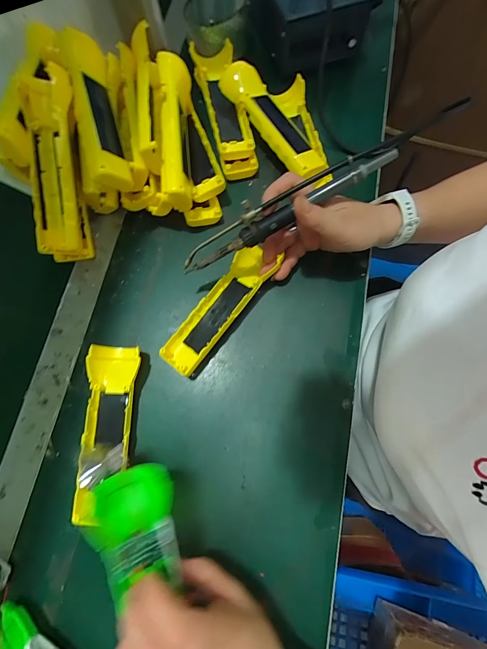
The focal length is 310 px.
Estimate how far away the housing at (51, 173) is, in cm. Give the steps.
Edge pixels: (45, 62), (72, 261)
Actual size ≈ 21.0 cm
Size in pixels = √((72 − 45)² + (261 − 62)²) = 201 px
Distance from the camera = focal length × actual size ÷ size in pixels = 310 × 21.0 ÷ 201 = 32.4 cm
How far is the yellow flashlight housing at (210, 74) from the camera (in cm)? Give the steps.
Edge pixels: (213, 55), (241, 179)
Actual size ≈ 16.2 cm
Size in pixels = √((241 − 213)² + (179 − 55)²) = 127 px
Distance from the camera = focal length × actual size ÷ size in pixels = 310 × 16.2 ÷ 127 = 39.5 cm
